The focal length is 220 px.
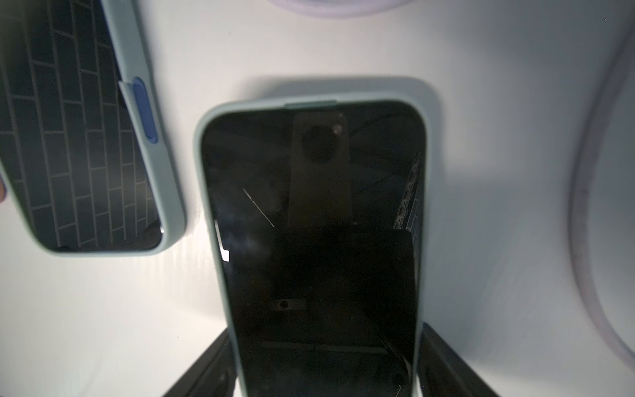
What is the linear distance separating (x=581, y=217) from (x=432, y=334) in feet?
0.21

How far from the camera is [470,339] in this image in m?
0.10

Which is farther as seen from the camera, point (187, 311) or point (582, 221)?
point (187, 311)

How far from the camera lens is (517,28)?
2.62 inches

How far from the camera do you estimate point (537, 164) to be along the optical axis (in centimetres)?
7.5

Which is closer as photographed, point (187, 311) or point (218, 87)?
point (218, 87)

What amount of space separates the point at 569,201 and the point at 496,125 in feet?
0.12

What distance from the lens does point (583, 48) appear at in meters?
0.07

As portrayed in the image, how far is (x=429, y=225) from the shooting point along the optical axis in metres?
0.09

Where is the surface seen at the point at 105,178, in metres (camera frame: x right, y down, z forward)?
(-0.083, -0.009, 0.086)

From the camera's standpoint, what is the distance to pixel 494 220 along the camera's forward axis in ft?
0.27

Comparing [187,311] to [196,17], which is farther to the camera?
[187,311]

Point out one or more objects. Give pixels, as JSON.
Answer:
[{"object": "pale-green-cased phone", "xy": [309, 206]}]

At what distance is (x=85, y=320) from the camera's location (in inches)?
4.76

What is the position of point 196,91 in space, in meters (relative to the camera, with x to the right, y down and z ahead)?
(-0.044, -0.038, 0.080)

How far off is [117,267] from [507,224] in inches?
6.71

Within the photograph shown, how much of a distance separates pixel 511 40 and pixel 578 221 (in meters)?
0.06

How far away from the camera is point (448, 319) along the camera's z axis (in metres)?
0.09
